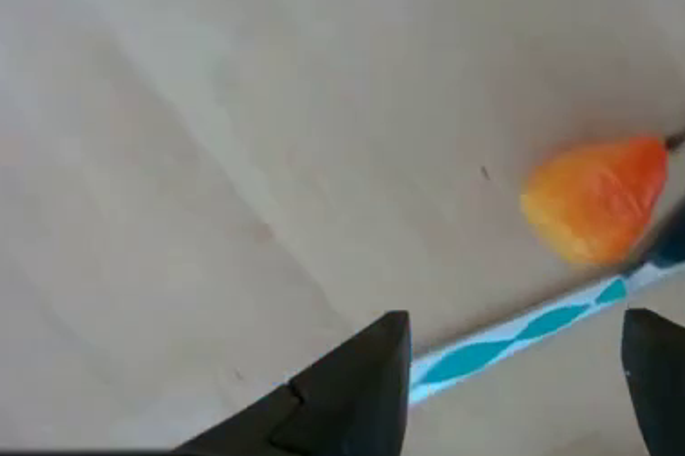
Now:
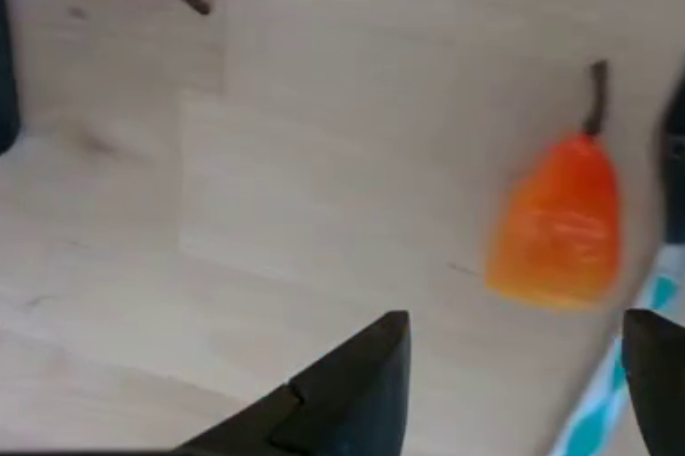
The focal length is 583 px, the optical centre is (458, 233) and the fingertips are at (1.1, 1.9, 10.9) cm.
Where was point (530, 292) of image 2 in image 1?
[559, 227]
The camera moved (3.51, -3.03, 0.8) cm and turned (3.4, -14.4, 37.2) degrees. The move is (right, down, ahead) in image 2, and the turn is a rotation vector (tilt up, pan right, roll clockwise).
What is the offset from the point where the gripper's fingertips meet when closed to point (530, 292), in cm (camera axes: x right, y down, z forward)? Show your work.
Same point in image 1: (559, 227)
Lens distortion: small
Corrected for the turn = (559, 227) rotated by (-3.4, 14.4, -37.2) degrees = (694, 148)
Parallax in x = 694 - 530 = 164 px
Pixels from centre = 694 - 458 = 236 px
Depth = (focal length × move right - pixels from centre × move ahead) / parallax = (583 × 3.51 - 236 × 0.8) / 164 = (2046.33 - 188.8) / 164 = 1857.53 / 164 = 11.3 cm
Right of the camera = (x - centre x) × depth / focal length = (530 - 458) × 11.3 / 583 = 1.4 cm
Down from the camera = (y - centre y) × depth / focal length = (292 - 233) × 11.3 / 583 = 1.1 cm
From the fingertips = (right, down, depth) - fingertips = (1.4, 1.1, 11.3) - (1.1, 1.9, 10.9) = (0.3, -0.8, 0.4) cm
Between the fingers? maybe
